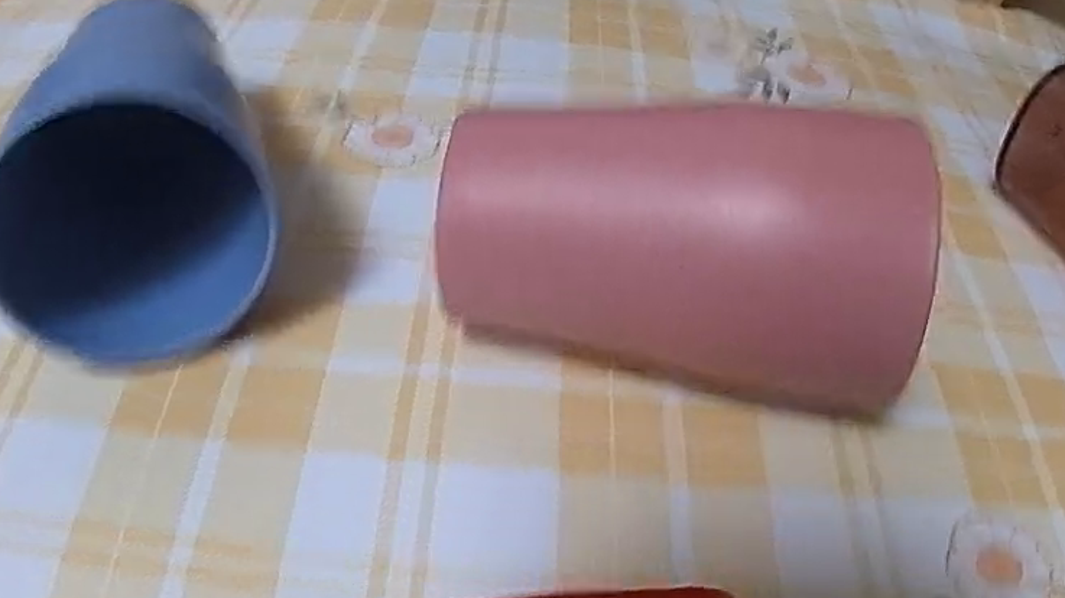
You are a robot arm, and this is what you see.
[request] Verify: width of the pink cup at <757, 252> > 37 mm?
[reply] yes
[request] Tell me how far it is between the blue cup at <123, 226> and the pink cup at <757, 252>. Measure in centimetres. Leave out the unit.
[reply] 16.4
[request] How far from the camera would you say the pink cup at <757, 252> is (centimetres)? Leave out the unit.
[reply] 17.5
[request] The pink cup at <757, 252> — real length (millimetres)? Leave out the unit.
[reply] 103
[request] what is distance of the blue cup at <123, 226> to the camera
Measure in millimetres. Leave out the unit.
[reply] 215
